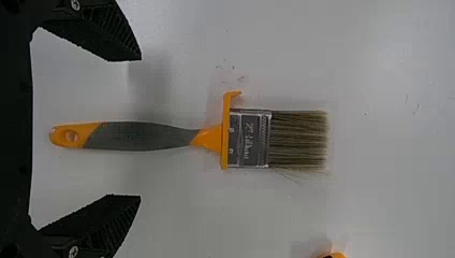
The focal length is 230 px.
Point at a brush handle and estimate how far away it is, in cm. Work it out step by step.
Pixel: (133, 137)
Edges: (50, 136), (194, 136)
Size in pixels = 194 - 50 = 144 px
True size ~ 11.3 cm
Depth = focal length * true size / size in pixels = 230 * 11.3 / 144 = 18.0 cm
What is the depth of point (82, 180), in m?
0.198
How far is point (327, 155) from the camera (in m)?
0.213
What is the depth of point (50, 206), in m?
0.198
